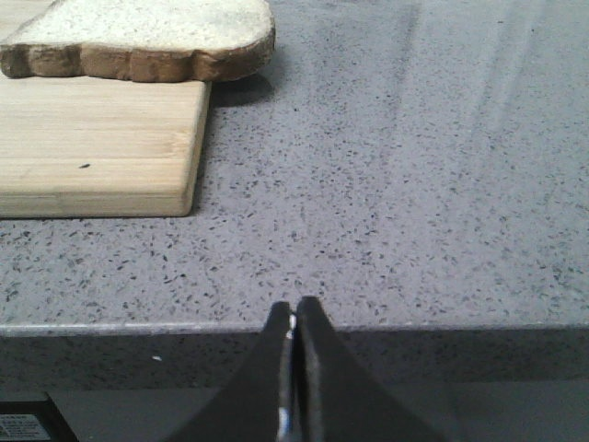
Looking through the camera, the surface at column 383, row 103 is about 27.4 cm away.
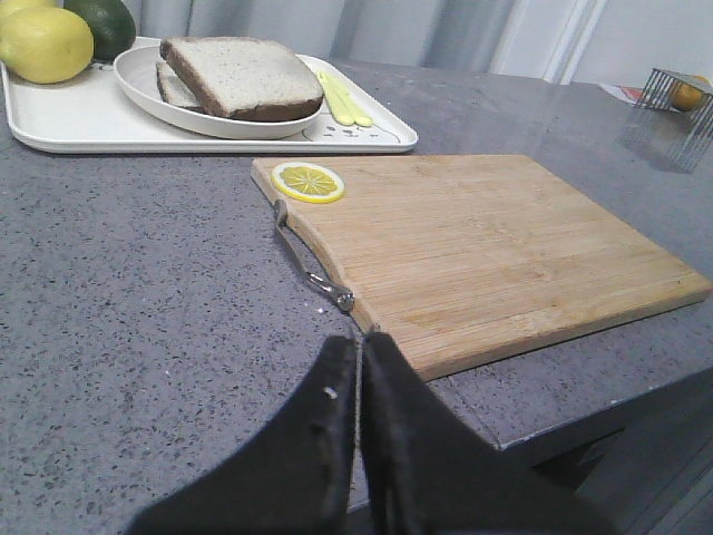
Looking through the camera, the surface at column 459, row 381 is about 31.6 cm away.
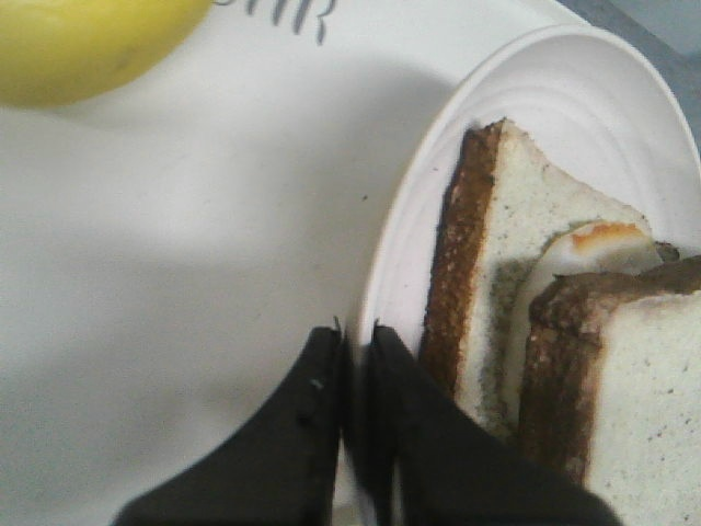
Looking through the camera, the surface at column 432, row 400 is about 8.6 cm away.
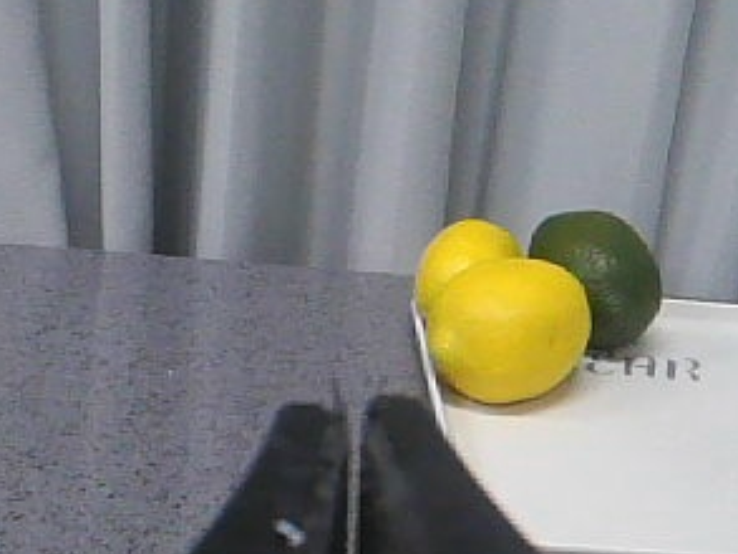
Looking through the camera, the surface at column 46, row 477 is about 47.6 cm away.
